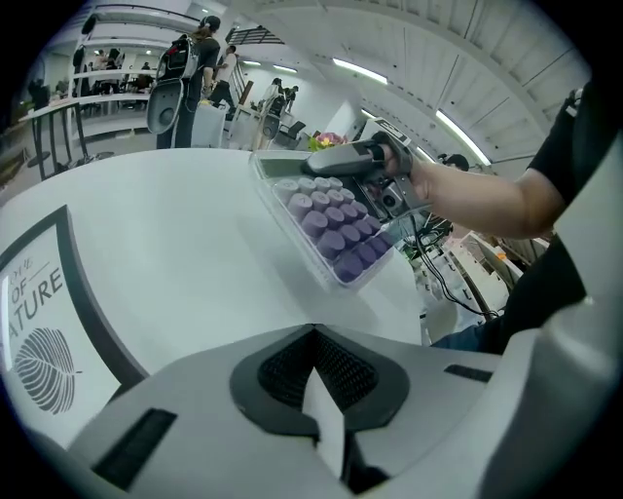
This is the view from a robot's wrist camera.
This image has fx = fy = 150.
Operator: Estimate the distance between the camera and point (287,195).
Robot: 4.1 inches
Operator: Work out how far point (430,144) is from the camera's viewpoint.
Robot: 123.7 inches
Operator: Which would the camera see as farther away: the spot at (331,223) or point (238,250)?
Robot: point (238,250)
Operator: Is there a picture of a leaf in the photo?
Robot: Yes, there is.
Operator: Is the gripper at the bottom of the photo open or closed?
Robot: It's partly open.
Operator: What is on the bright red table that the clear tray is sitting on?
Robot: The table is white, not red, and it holds the clear tray of purple pieces and a dark-framed print.
Operator: Does point (414,134) or point (277,171) sit farther from the camera?
Robot: point (414,134)
